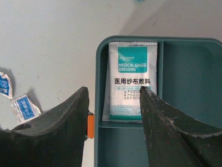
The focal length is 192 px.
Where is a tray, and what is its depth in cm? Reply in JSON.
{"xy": [193, 75], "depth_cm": 24.6}
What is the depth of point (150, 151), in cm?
10.4
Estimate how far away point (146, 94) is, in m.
0.12
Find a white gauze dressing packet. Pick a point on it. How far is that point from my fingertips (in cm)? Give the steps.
Where the fingertips would meet: pixel (113, 89), depth ≈ 14.9 cm
White gauze dressing packet: pixel (132, 76), depth ≈ 23.6 cm
Ahead = object depth − fingertip depth = 23.6 − 14.9 = 8.7 cm
Right of the fingertips ≈ 2.2 cm
Down from the fingertips ≈ -0.6 cm
Distance = √(ahead² + right² + down²) = √(8.7² + 2.2² + (-0.6)²) = 9.0 cm
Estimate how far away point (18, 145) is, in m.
0.05
